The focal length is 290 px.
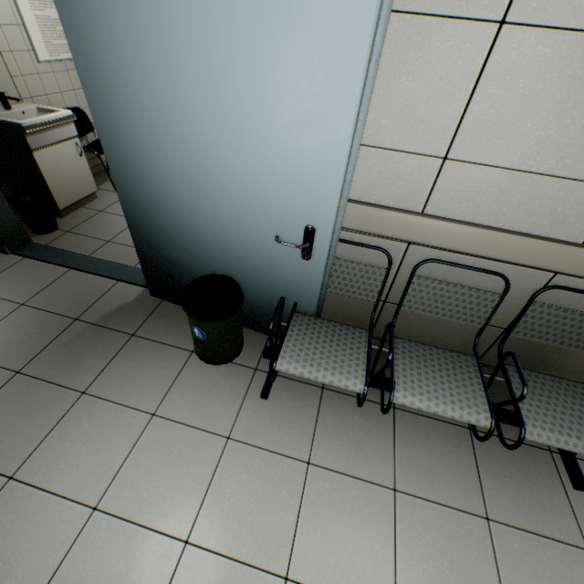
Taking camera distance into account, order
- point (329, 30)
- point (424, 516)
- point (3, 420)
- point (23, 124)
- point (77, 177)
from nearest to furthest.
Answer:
point (329, 30) < point (424, 516) < point (3, 420) < point (23, 124) < point (77, 177)

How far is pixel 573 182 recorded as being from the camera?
1354 millimetres

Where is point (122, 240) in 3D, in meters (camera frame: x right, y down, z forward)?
(-1.82, -0.55, 3.14)

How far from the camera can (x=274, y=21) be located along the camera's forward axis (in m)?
1.09

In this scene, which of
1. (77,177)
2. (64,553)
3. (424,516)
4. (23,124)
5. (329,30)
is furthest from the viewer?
(77,177)

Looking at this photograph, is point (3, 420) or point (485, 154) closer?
point (485, 154)

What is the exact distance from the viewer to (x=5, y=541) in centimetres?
136

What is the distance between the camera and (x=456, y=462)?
1.79 meters

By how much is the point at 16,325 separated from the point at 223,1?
8.36ft

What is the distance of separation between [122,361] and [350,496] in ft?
5.66

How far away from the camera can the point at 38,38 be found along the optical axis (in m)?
3.17

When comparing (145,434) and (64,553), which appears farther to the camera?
(145,434)

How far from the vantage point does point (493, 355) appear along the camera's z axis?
2.15 metres

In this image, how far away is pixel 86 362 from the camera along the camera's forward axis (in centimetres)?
205

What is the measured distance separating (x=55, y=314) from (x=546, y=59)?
3.30m

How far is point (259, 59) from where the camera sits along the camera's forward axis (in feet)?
3.89

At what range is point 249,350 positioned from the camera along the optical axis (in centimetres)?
225

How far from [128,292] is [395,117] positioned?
2433 mm

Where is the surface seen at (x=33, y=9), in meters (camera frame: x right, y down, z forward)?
(-2.71, -2.96, 3.06)

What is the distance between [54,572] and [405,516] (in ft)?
5.53

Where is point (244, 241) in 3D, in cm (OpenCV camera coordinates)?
(-30, -31, 181)

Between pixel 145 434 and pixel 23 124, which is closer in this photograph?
pixel 145 434

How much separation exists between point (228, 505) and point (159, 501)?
359 millimetres
